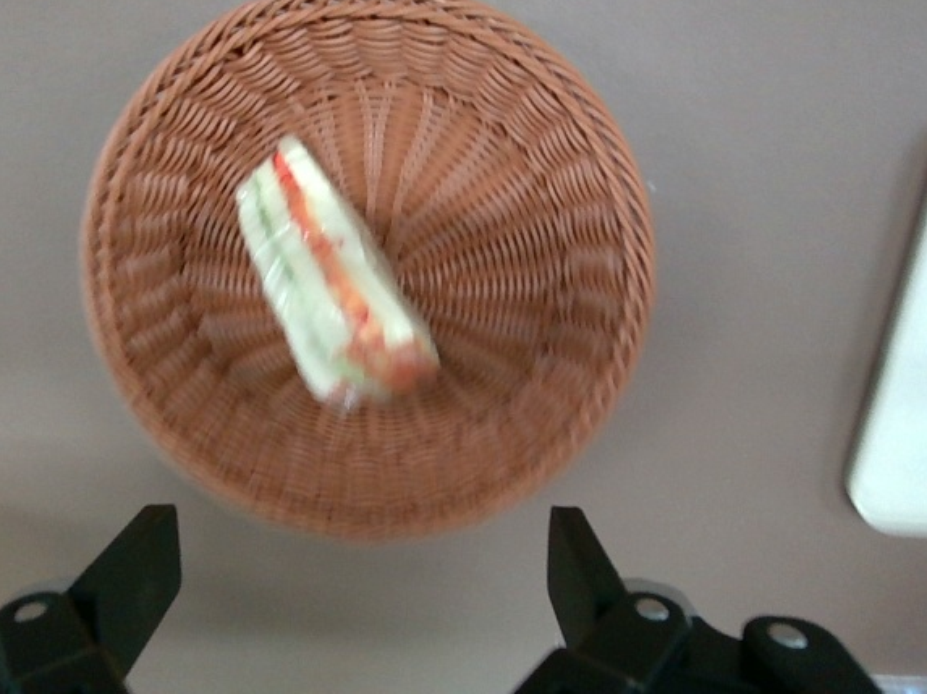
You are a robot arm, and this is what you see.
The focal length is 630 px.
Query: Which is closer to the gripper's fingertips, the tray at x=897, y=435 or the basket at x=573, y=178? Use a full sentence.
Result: Of the basket at x=573, y=178 and the tray at x=897, y=435, the fingertips are closer to the basket.
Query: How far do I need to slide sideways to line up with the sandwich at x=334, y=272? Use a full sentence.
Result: I need to move sideways to line up with the sandwich at x=334, y=272, and the move is 0.9 inches left.
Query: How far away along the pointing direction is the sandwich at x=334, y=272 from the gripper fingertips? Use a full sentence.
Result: The remaining forward travel before the fingers are even with the sandwich at x=334, y=272 is 4.8 inches.
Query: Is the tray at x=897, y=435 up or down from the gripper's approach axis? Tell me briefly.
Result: Move the gripper down.
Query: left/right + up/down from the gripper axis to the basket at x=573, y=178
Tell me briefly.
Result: You'd move 3.8 inches right and 3.7 inches up.
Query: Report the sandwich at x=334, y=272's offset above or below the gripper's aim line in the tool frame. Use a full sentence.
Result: Viewed through the wrist-mounted camera, the sandwich at x=334, y=272 is displaced vertically from the gripper's boresight by 2.0 inches up.
